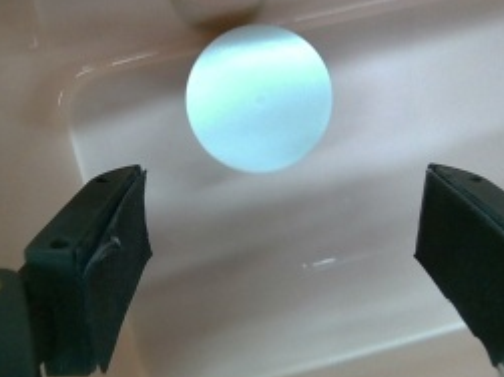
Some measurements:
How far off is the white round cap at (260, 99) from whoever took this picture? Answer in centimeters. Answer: 11.7
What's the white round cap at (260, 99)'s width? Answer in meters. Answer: 0.039
